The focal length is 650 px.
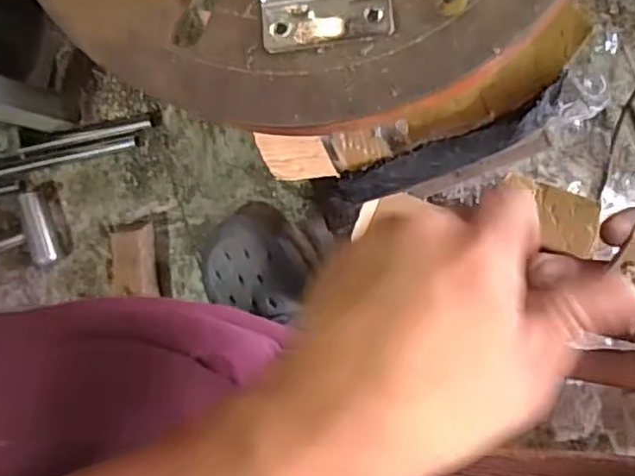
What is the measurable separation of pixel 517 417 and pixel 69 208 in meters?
0.802

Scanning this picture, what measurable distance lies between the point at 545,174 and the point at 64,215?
2.100ft

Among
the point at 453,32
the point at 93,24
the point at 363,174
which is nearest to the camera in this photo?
the point at 453,32

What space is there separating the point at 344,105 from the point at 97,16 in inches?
5.01

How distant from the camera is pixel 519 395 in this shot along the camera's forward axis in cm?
25.0

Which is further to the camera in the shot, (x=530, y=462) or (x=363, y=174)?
(x=363, y=174)

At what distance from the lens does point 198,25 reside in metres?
0.311

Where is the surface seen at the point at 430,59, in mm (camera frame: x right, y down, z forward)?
(51, -80, 286)

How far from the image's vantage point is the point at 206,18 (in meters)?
0.310

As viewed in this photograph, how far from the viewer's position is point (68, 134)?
92.2cm

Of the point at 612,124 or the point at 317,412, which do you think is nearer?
the point at 317,412

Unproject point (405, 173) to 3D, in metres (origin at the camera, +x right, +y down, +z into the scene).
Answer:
(0.087, -0.063, 0.636)

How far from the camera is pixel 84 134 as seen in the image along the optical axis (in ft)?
3.033

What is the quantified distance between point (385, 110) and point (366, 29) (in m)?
0.037

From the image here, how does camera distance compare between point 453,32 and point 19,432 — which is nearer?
point 453,32

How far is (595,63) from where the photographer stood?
2.503ft

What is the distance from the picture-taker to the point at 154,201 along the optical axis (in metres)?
0.899

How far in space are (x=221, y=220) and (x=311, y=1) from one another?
610mm

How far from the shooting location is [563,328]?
0.864 ft

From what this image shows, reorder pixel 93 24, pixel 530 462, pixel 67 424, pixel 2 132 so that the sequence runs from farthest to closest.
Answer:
pixel 2 132, pixel 530 462, pixel 67 424, pixel 93 24

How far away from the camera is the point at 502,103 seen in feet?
2.209

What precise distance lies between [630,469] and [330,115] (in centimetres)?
42.5

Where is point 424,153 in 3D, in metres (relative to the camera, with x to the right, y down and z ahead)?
(0.104, -0.083, 0.628)
